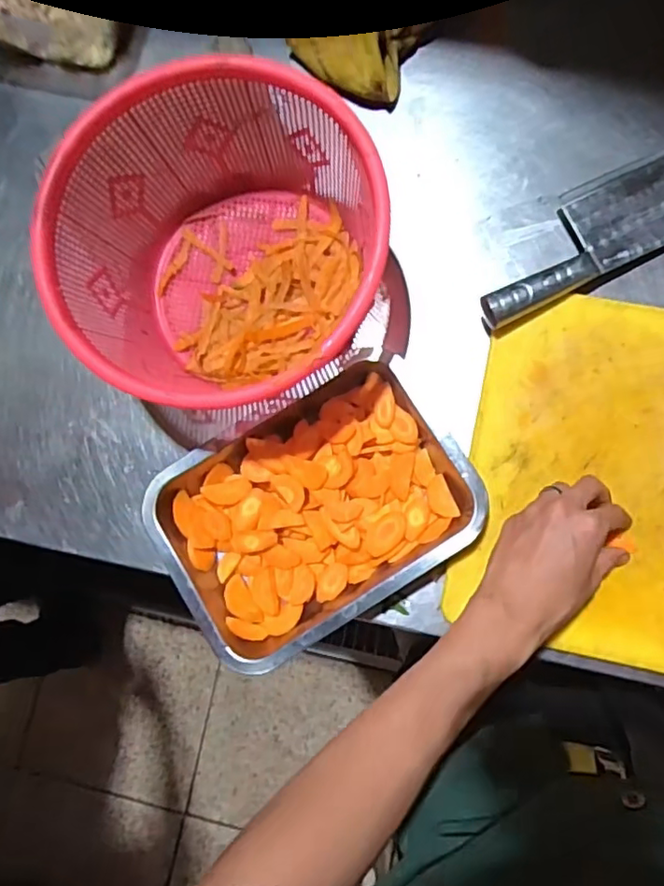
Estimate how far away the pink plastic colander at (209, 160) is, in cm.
48.5
